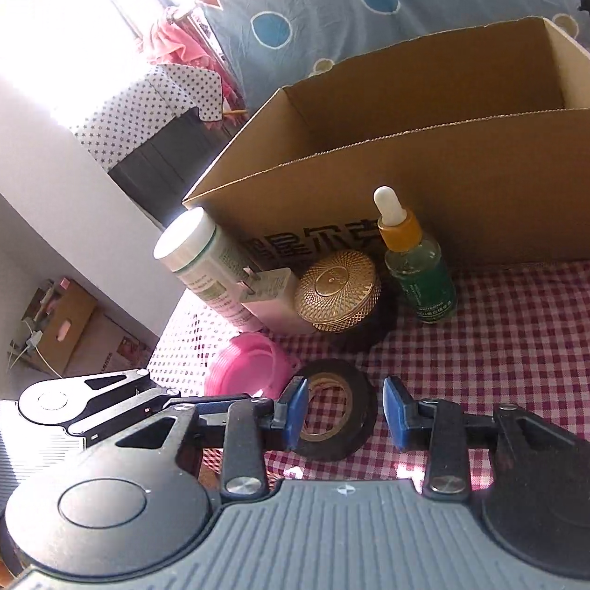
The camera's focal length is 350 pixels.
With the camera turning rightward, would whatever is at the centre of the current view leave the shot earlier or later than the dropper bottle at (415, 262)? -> Earlier.
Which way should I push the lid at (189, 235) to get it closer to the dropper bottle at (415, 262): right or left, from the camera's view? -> Right.
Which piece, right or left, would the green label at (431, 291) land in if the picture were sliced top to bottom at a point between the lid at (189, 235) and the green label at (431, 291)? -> Right.
